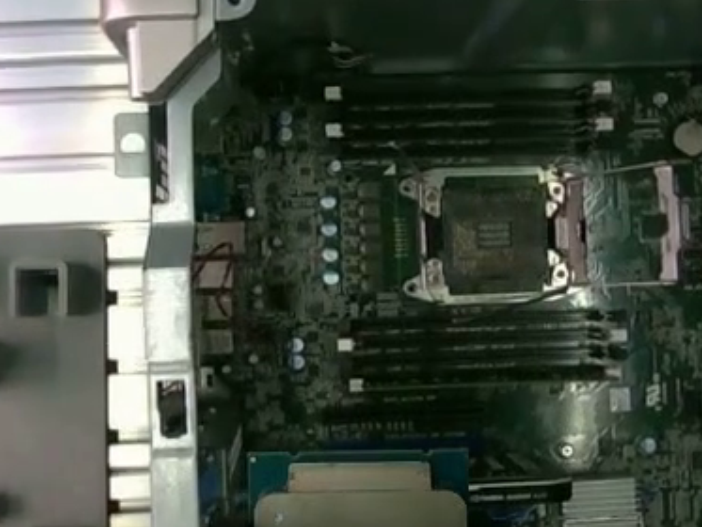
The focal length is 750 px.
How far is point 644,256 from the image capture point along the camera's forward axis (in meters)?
0.43

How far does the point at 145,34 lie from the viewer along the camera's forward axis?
0.26m

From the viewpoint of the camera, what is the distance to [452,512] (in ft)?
0.48

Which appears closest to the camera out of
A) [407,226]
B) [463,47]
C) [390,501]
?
[390,501]

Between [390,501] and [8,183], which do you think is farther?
[8,183]

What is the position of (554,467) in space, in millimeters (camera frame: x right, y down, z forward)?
(113, 114, 420)

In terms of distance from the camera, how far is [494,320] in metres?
0.42

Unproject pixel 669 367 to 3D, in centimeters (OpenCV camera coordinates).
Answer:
(17.9, 5.9, 42.7)

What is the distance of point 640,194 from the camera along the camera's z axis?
42.9cm

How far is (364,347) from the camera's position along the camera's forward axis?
0.41 m

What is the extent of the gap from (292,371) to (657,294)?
0.692 feet

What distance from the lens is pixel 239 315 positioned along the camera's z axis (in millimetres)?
407

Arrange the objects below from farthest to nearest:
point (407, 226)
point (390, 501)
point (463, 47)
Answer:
point (407, 226)
point (463, 47)
point (390, 501)

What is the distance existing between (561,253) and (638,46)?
116 millimetres

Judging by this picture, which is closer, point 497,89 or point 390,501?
point 390,501

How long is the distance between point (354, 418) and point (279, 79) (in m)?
0.19

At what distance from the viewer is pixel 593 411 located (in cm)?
42.3

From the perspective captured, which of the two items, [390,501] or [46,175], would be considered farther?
[46,175]

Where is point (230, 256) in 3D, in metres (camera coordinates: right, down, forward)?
(-0.062, -0.003, 0.384)

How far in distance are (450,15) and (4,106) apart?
0.865 ft

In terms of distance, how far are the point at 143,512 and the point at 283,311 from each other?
0.465 feet

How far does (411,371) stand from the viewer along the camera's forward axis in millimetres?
414

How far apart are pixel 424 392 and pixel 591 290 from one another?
111mm
